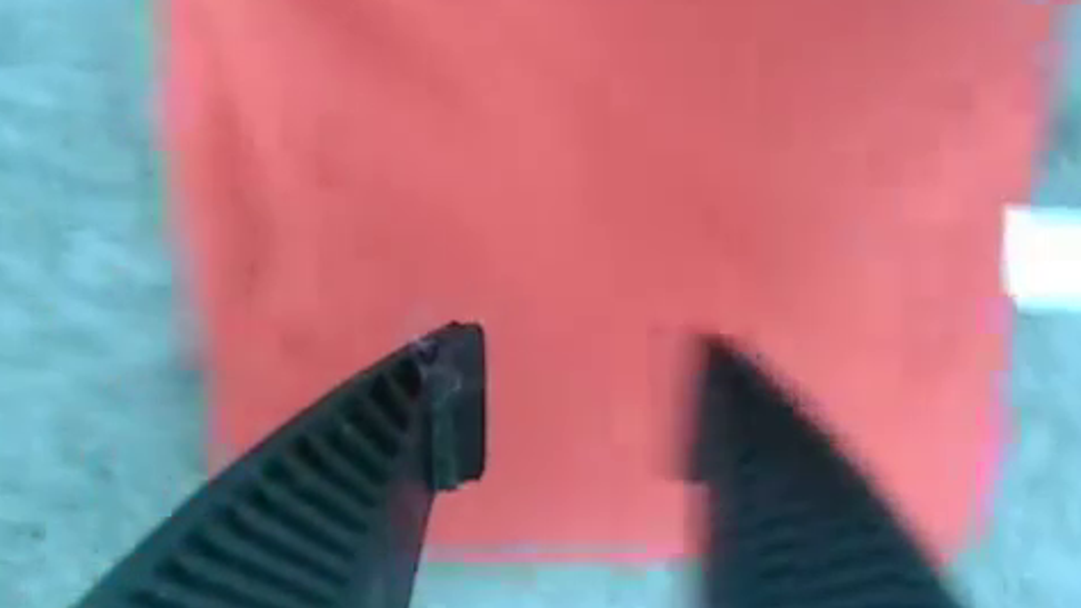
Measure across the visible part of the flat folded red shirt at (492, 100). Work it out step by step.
Real size: about 17.0 cm
Edges: (161, 100), (1050, 100)
Apparent size = 1050 - 161 = 889 px
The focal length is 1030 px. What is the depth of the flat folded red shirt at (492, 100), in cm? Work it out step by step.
Depth = focal length * real size / apparent size = 1030 * 17.0 / 889 = 19.7 cm
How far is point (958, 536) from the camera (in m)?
0.235
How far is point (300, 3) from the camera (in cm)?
18.4
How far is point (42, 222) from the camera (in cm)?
19.6
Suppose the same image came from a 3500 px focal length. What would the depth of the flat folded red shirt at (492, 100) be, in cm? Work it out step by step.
Depth = focal length * real size / apparent size = 3500 * 17.0 / 889 = 66.9 cm
